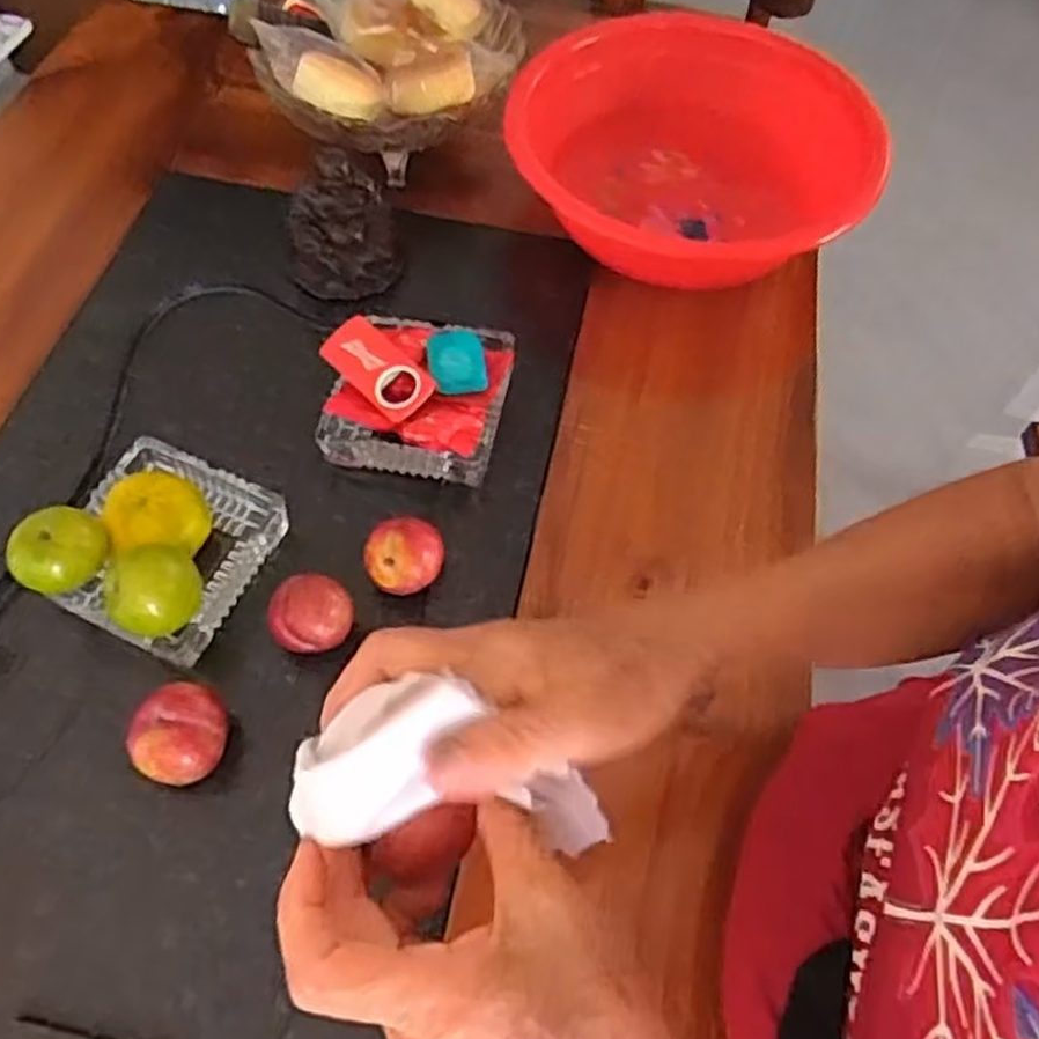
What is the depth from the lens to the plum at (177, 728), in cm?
53.1
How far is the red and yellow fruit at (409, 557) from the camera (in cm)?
59.5
